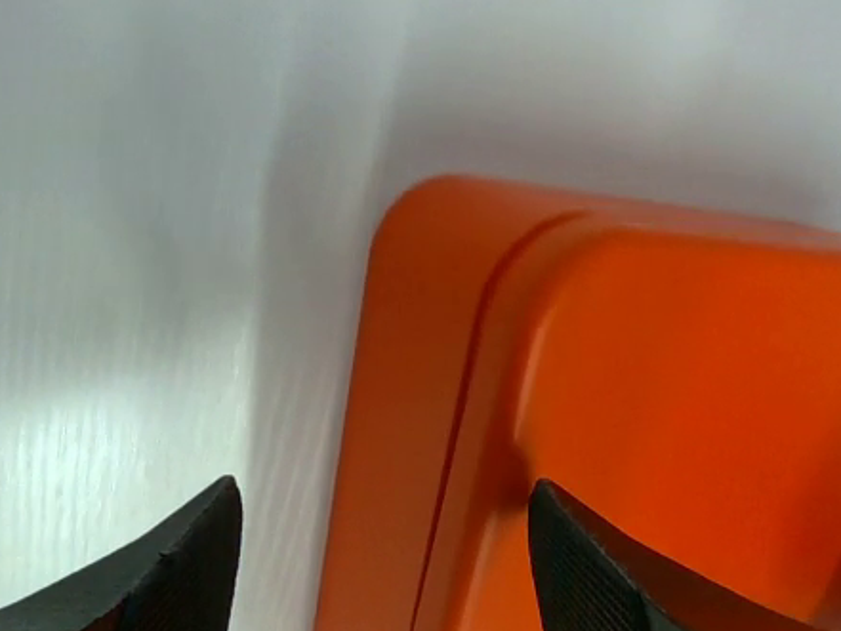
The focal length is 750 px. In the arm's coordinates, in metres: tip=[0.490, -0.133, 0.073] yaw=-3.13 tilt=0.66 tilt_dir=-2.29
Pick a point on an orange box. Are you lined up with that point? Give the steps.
Orange box: at (752, 389)
Where the gripper would land, going straight down: (286, 402)
Gap right in the image ≈ 0.091 m
Gap up in the image ≈ 0.012 m
Image right, in the arm's axes = (cos(yaw), sin(yaw)) = (cos(-3.13), sin(-3.13)) = (-1.000, -0.012)
Image up, in the arm's axes = (-sin(yaw), cos(yaw)) = (0.012, -1.000)
Move = gap right * image right + gap up * image up = 0.091 * (-1.000, -0.012) + 0.012 * (0.012, -1.000) = (-0.091, -0.013) m
Goal = tip + move = (0.490, -0.133) + (-0.091, -0.013) = (0.399, -0.146) m
Distance to move = sqrt((-0.091)^2 + (-0.013)^2) = 0.092 m
Lined up (within 0.02 m)? 0.092 >= 0.02, so no
